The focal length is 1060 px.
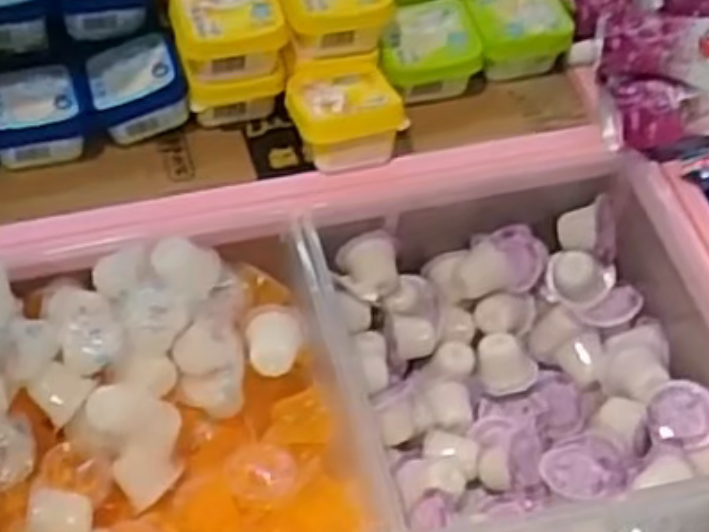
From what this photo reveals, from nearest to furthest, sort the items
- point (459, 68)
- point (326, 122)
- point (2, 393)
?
point (2, 393)
point (326, 122)
point (459, 68)

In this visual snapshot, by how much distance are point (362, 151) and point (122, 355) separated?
21.6 cm

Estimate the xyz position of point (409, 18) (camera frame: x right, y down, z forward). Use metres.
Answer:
(0.040, -0.186, 0.812)

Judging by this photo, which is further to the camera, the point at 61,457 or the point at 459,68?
the point at 459,68

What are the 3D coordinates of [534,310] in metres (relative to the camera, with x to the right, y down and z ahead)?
(0.134, 0.034, 0.811)

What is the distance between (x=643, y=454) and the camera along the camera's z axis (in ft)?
2.376

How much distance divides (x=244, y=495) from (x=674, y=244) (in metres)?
0.336

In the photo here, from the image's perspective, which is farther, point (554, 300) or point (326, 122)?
point (554, 300)

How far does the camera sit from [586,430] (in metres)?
0.773

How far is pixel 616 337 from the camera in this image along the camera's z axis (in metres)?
0.786

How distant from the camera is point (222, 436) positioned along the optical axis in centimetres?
71.6

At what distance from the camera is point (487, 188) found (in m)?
0.781

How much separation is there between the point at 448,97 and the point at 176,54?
0.209 m

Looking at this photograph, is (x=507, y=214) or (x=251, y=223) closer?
(x=251, y=223)

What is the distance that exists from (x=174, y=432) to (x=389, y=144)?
0.245 m

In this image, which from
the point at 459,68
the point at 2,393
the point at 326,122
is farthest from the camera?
the point at 459,68

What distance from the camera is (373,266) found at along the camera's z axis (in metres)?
0.764

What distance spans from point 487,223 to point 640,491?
0.222 metres

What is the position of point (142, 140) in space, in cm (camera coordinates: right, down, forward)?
(-15.5, -9.2, 76.8)

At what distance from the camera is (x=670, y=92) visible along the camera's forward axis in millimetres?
766

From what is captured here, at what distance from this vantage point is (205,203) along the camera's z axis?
73.2cm

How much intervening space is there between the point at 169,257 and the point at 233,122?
0.140 meters

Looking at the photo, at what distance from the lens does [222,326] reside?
692mm
